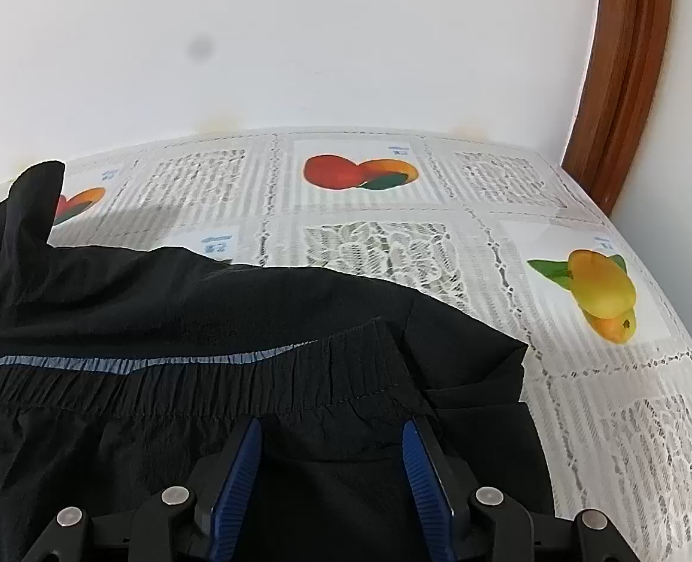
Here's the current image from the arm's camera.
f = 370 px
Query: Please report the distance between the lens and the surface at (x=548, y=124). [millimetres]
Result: That's 317 mm.
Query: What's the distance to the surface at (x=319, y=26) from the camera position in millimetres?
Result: The camera is 242 mm from the surface at (x=319, y=26).
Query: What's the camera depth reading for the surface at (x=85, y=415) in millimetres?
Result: I'd say 112 mm.
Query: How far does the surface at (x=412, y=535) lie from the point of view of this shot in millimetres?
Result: 88 mm, roughly.
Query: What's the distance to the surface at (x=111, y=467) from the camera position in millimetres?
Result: That's 99 mm.
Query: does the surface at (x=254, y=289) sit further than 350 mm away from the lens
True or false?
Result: False.
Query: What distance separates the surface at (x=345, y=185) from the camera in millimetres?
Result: The camera is 257 mm from the surface at (x=345, y=185).
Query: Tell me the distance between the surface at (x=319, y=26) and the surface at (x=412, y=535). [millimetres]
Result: approx 321 mm
